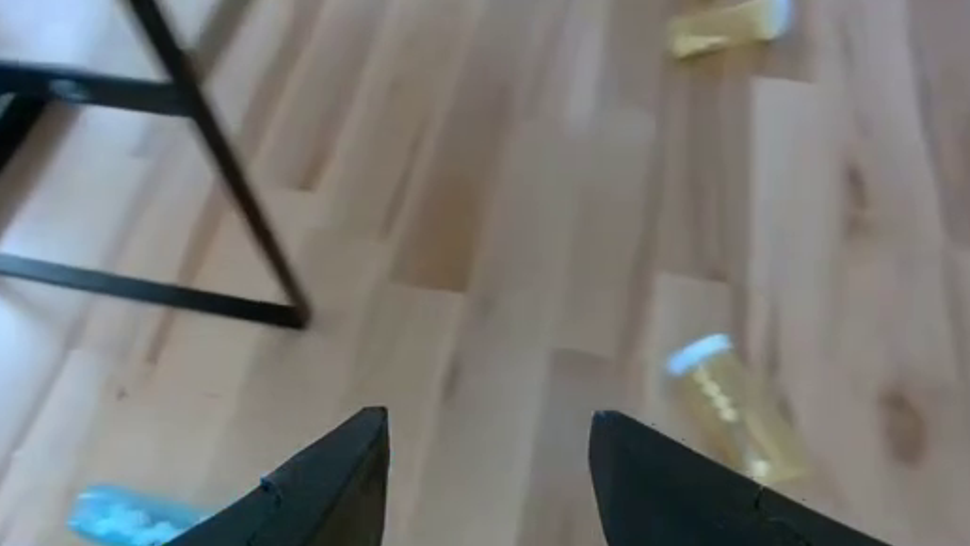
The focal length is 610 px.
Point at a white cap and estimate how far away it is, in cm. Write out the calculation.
Position in the image: (711, 345)
Edges: (667, 369), (728, 339)
Apparent size = √((728 - 667)² + (369 - 339)²) = 68 px
Physical size ≈ 2.7 cm
Distance = focal length · physical size / apparent size = 610 · 2.7 / 68 = 24.2 cm
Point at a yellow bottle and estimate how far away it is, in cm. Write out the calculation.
Position in the image: (724, 392)
Edges: (691, 344), (781, 481)
Apparent size = √((781 - 691)² + (481 - 344)²) = 164 px
Physical size ≈ 6.6 cm
Distance = focal length · physical size / apparent size = 610 · 6.6 / 164 = 24.5 cm
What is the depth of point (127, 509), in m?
0.240
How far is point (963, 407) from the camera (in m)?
0.253
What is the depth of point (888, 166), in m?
0.309
